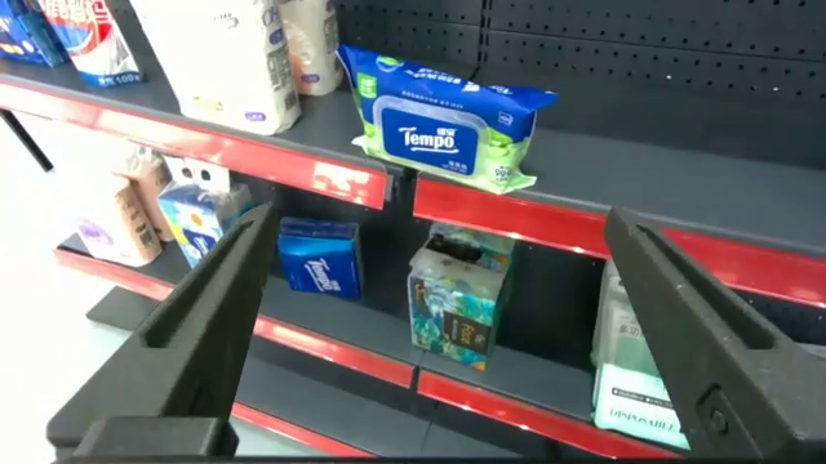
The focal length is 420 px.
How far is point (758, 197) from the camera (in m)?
0.40
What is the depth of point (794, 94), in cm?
53.0
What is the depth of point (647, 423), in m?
0.60
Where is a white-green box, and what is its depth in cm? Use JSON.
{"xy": [640, 374], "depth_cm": 63.3}
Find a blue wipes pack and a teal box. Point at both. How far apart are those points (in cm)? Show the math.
Blue wipes pack: at (444, 123), depth ≈ 38.4 cm
Teal box: at (454, 303), depth ≈ 62.2 cm
Gap across the image ≈ 20.4 cm
Depth gap = 62.2 - 38.4 = 23.8 cm
Distance = √(gap across the image² + depth gap²) = √(20.4² + 23.8²) = 31.3 cm
